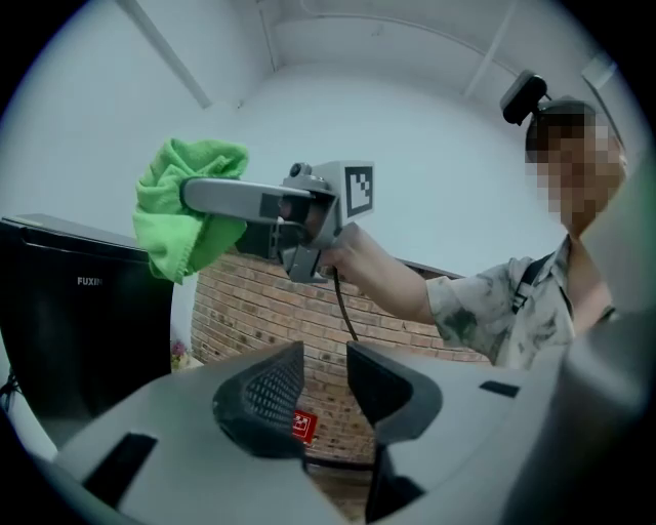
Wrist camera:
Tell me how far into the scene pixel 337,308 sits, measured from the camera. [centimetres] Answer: The depth is 68.5 centimetres.
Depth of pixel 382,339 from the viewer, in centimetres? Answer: Around 65.2 centimetres.
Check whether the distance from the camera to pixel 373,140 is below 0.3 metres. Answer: no
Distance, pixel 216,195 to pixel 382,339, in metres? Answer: Around 0.771 metres, point to point.
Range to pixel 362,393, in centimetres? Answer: I'd say 8.5 centimetres.
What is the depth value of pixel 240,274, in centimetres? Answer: Maybe 72.7 centimetres.
